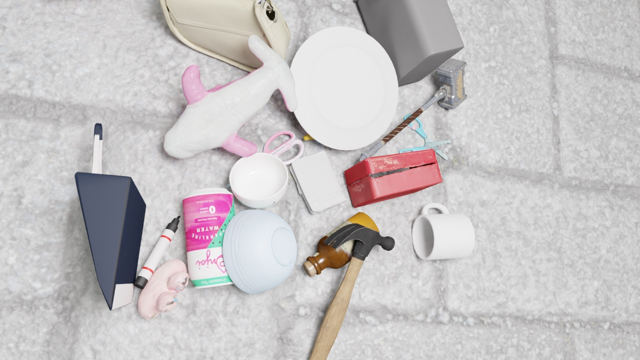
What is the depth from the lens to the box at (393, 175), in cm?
90.6
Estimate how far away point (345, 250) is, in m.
0.843
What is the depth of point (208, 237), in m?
0.759
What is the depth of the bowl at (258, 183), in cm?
83.7
